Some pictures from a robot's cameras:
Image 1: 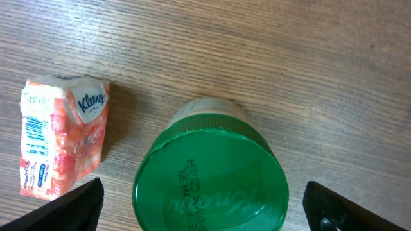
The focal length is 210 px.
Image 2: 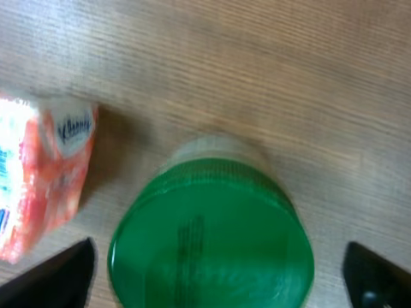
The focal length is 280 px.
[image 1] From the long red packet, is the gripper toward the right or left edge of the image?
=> right
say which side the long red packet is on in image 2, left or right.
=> left
